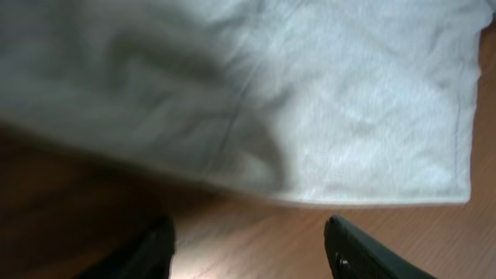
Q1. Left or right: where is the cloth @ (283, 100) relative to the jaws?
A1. Right.

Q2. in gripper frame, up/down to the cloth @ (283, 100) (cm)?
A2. 3.6 centimeters up.

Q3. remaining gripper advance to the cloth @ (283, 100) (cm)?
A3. 4.7 centimeters.

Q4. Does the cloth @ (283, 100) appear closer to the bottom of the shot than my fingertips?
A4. No.

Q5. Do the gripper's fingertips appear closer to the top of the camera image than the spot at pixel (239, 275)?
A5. Yes.

